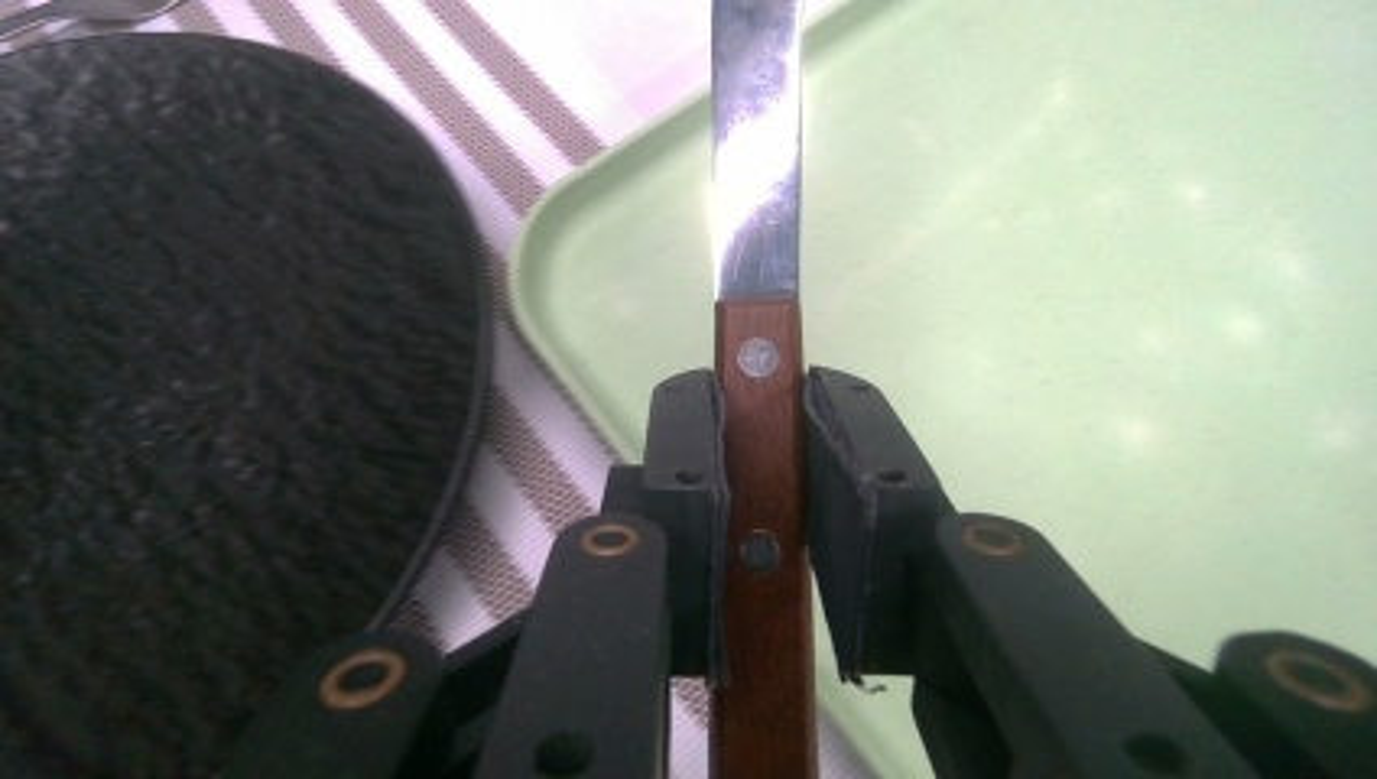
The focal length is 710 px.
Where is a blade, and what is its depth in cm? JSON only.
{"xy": [761, 235], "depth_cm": 9.6}
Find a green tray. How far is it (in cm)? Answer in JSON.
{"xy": [1092, 163], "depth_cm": 20.6}
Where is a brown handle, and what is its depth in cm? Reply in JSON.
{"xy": [761, 705], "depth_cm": 8.7}
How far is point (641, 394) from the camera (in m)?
0.181
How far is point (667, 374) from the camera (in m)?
0.183
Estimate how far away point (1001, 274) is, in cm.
19.4
